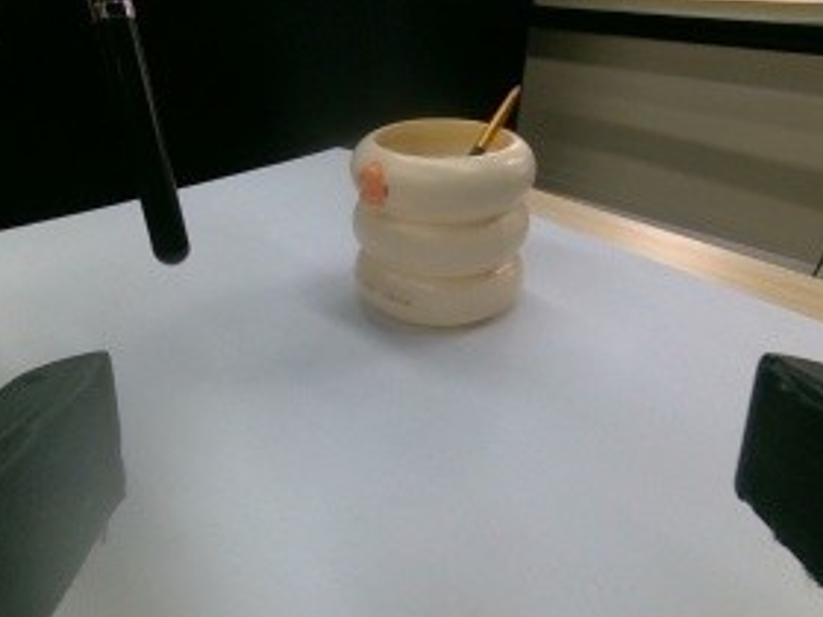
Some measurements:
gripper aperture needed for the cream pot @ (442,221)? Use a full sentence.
The cream pot @ (442,221) is approximately 9.6 cm in width.
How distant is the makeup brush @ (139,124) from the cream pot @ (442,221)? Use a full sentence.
The makeup brush @ (139,124) lies at a distance from the cream pot @ (442,221) of about 17.7 cm.
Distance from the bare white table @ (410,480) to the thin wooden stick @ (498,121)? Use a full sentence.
The straight-line distance between the thin wooden stick @ (498,121) and the bare white table @ (410,480) is 21.1 cm.
